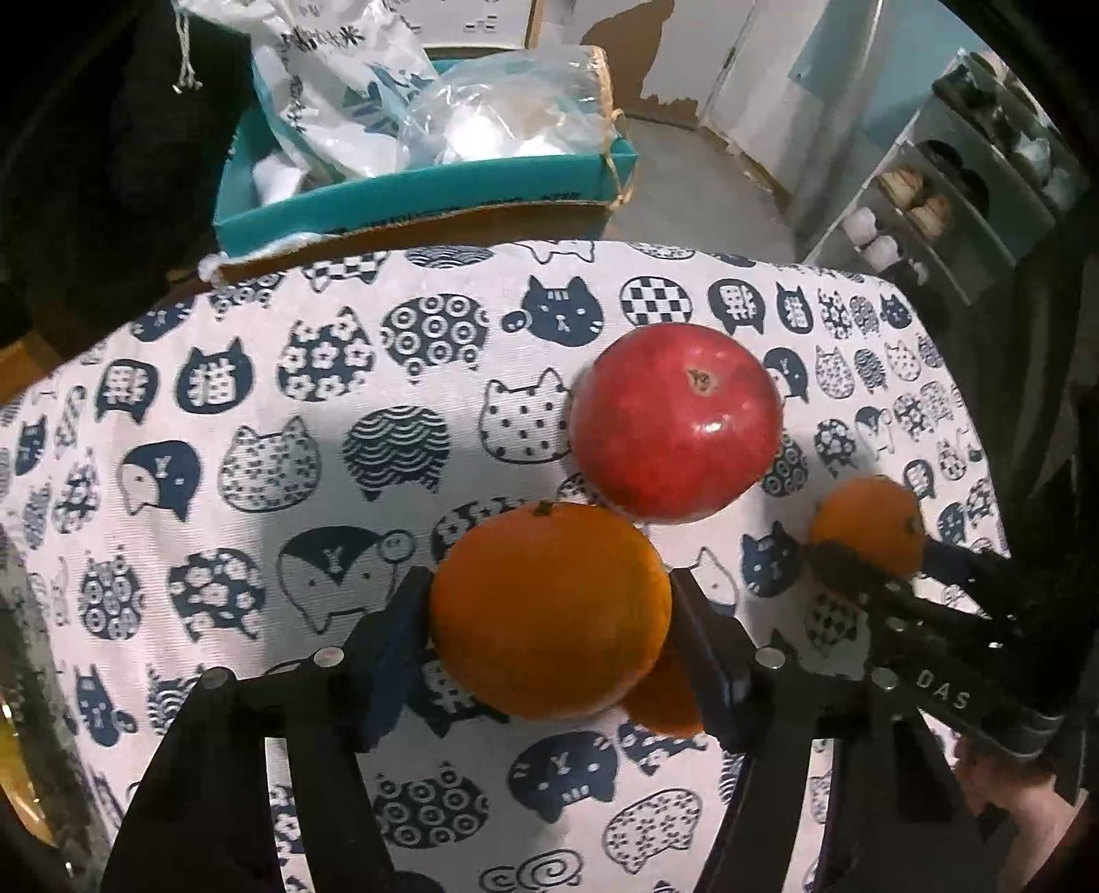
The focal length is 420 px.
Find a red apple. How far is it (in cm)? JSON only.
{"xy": [676, 423], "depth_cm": 11.6}
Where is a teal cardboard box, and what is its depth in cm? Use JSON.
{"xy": [426, 198], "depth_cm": 25.5}
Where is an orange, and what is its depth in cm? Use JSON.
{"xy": [550, 619], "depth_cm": 8.3}
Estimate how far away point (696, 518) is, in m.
0.138
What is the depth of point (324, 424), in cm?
14.1
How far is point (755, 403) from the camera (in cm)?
11.9
